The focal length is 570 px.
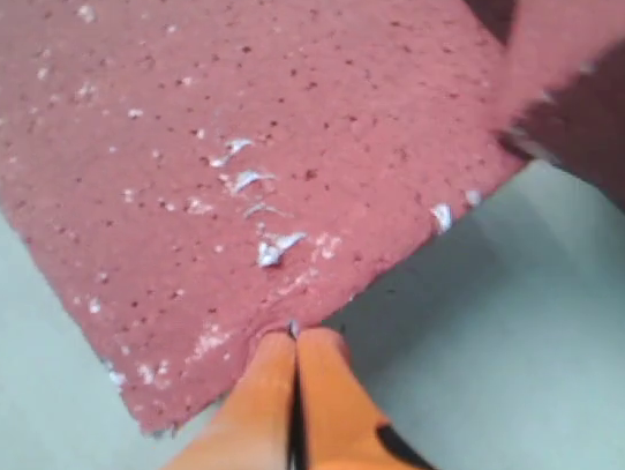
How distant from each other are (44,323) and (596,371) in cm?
18.6

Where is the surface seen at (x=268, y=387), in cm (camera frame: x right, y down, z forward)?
(-0.7, 2.4, 9.1)

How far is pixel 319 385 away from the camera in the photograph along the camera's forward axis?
92 millimetres

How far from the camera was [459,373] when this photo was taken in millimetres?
196

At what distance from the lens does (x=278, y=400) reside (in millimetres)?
88

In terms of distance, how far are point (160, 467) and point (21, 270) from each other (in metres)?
0.077

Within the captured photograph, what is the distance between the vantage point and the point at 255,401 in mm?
87

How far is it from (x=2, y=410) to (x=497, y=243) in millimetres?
172

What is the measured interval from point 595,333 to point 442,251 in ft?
0.198

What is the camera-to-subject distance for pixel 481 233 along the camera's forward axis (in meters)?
0.202

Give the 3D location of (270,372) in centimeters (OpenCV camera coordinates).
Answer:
(-0.7, 2.3, 9.5)

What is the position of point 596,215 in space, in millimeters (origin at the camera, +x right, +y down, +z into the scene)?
(101, -7, 207)

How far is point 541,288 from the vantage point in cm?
20.2

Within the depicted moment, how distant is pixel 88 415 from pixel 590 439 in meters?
0.167

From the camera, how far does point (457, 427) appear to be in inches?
7.63

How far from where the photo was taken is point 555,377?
0.199m

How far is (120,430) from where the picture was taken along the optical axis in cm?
18.2

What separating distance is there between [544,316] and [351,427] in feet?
0.466
